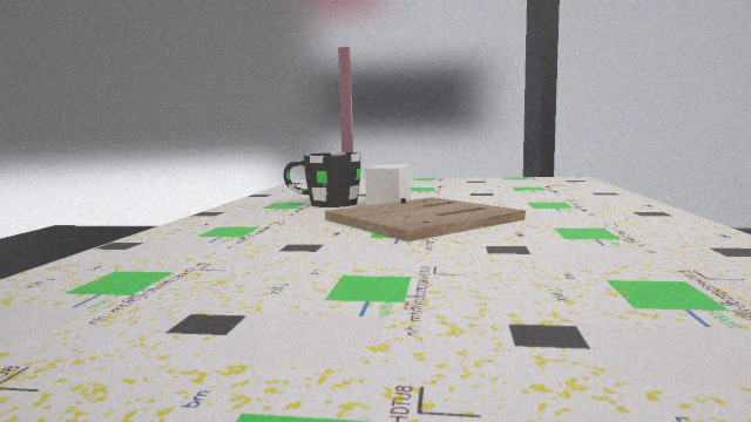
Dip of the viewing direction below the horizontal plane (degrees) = 9
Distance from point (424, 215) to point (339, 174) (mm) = 185
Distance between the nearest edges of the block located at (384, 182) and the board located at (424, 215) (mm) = 9
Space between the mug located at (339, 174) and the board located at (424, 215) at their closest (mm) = 74
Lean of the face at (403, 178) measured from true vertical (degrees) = 0
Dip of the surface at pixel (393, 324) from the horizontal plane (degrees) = 0
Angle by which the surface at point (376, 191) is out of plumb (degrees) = 0
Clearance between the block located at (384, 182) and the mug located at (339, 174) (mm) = 18
